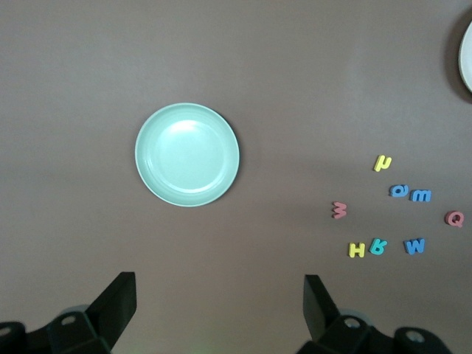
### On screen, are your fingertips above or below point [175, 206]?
below

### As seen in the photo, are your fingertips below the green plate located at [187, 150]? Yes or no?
yes

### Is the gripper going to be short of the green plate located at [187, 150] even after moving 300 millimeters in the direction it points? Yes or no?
yes

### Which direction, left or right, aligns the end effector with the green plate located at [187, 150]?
left

